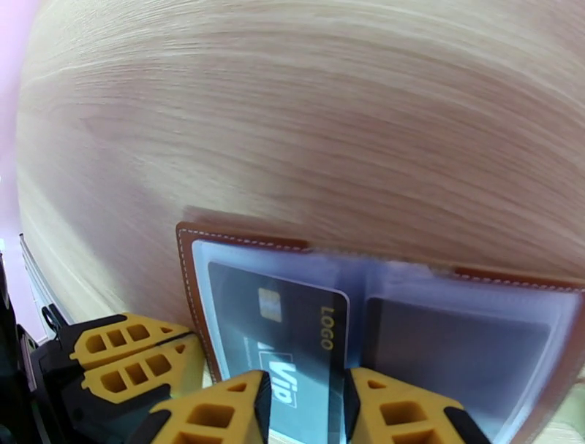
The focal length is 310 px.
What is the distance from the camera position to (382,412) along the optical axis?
2.67 inches

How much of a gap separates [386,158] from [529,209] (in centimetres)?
4.3

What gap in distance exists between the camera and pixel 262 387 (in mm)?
79

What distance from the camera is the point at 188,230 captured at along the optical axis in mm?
121

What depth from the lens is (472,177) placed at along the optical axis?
0.230 feet

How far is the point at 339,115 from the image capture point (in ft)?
0.269

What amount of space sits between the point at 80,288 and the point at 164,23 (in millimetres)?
234

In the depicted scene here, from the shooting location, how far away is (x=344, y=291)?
0.282 ft

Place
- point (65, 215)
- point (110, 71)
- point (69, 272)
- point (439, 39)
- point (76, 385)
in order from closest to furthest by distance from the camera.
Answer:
1. point (439, 39)
2. point (76, 385)
3. point (110, 71)
4. point (65, 215)
5. point (69, 272)

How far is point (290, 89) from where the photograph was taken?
0.086m

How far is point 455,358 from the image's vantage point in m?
0.077

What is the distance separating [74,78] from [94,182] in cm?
8.6

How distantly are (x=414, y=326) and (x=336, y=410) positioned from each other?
4.7 cm

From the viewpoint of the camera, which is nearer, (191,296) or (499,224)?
(499,224)

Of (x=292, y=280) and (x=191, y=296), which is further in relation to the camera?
(x=191, y=296)

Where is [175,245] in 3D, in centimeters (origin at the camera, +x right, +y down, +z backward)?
(-5.6, 0.7, -12.9)

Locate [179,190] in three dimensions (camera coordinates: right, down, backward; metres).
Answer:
(-0.050, -0.016, -0.119)
